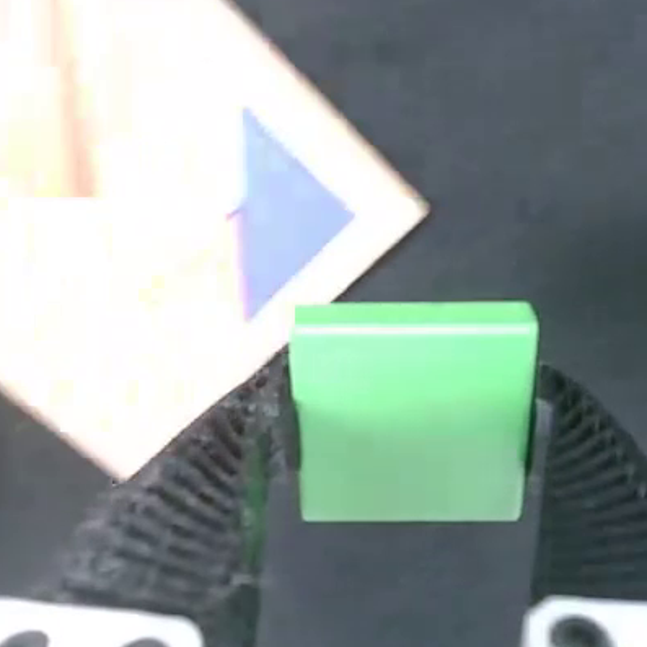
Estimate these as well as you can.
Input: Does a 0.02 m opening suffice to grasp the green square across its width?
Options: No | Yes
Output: No
